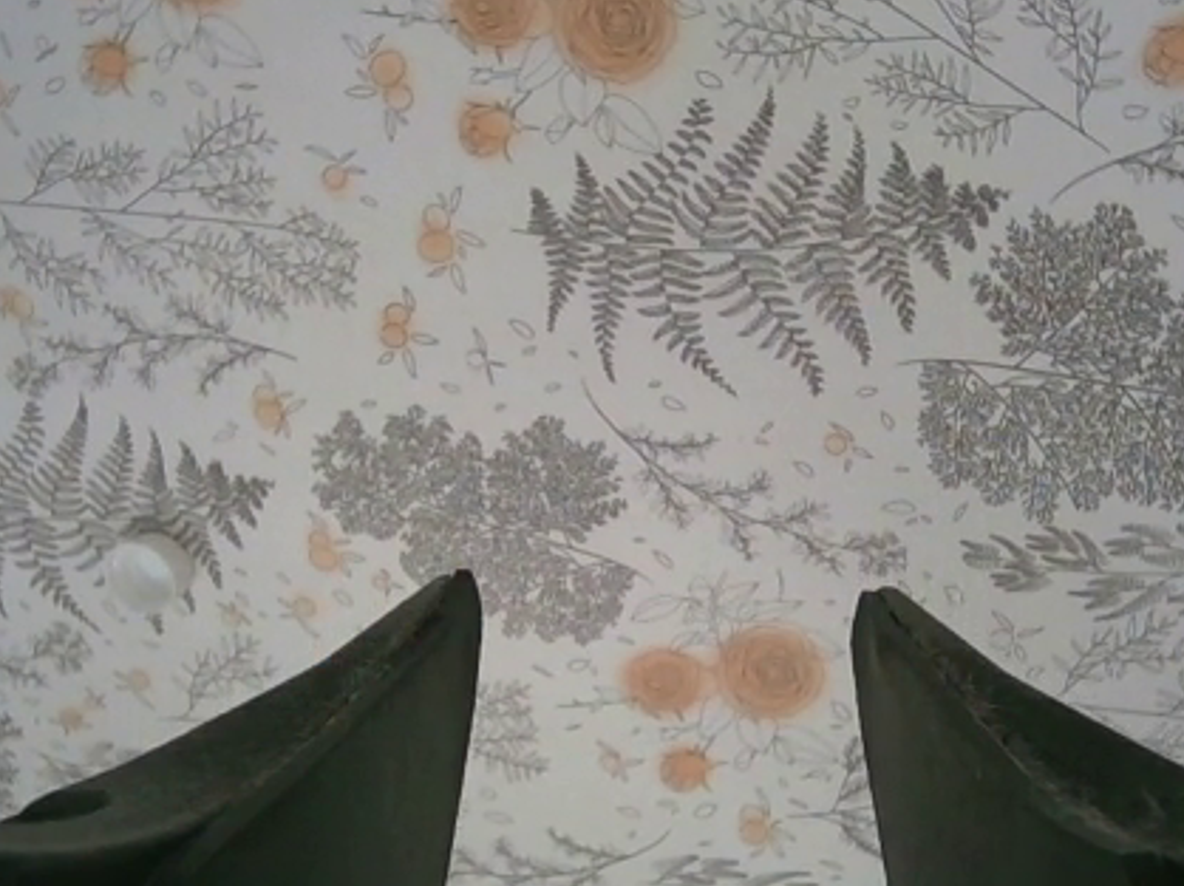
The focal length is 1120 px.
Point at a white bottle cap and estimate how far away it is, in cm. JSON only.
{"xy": [145, 564], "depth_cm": 43.6}
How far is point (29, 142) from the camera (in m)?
0.404
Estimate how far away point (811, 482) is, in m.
0.396
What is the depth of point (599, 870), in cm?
46.1
